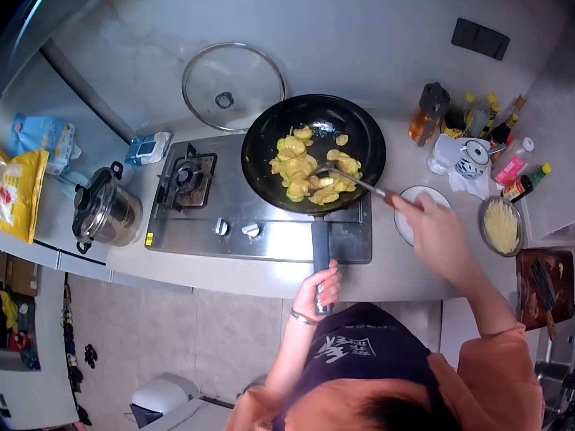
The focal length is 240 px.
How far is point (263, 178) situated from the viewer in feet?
1.870

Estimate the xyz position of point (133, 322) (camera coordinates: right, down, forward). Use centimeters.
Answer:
(-131.6, 86.7, 151.8)

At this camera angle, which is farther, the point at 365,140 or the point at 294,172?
the point at 294,172

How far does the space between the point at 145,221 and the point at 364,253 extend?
28.83 inches

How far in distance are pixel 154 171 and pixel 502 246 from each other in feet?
4.044

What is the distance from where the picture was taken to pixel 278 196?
0.559 meters

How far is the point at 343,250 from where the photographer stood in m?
0.570

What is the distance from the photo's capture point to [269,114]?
22.69 inches

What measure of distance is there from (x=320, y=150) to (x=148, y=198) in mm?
643

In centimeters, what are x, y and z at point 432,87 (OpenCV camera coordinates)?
(39.4, -36.9, 49.8)

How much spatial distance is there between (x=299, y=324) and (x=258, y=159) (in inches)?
15.55

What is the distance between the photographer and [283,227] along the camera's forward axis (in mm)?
629

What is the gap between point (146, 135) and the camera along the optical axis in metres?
0.855

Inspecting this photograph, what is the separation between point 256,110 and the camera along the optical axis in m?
0.808

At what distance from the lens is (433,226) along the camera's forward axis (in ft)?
0.815

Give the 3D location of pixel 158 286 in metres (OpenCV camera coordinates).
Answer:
(-0.997, 0.523, 1.555)

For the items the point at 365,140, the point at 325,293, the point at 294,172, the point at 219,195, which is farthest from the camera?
the point at 219,195

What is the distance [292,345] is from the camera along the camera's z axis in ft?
1.225

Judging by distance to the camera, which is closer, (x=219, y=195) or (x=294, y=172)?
(x=294, y=172)

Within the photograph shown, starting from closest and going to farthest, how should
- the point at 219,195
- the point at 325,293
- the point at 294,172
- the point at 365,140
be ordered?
1. the point at 325,293
2. the point at 365,140
3. the point at 294,172
4. the point at 219,195

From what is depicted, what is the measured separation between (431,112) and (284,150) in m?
0.430

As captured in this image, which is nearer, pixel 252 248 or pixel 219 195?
pixel 252 248

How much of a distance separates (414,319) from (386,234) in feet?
3.800
